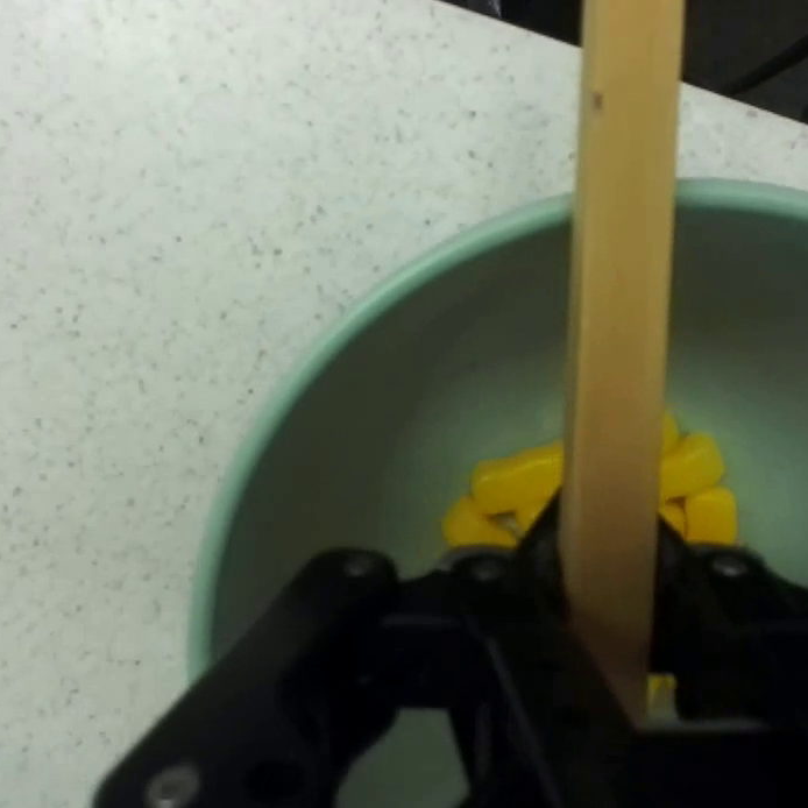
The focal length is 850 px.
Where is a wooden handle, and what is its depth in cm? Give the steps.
Pixel: (626, 271)
Opposite edges: (568, 355), (665, 360)
Apparent size = √((665 − 568)² + (360 − 355)²) = 97 px
True size ≈ 1.5 cm
Depth = focal length × true size ÷ apparent size = 850 × 1.5 ÷ 97 = 13.1 cm
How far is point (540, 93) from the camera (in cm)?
21.4
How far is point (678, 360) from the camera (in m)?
0.202
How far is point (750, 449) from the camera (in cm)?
21.1
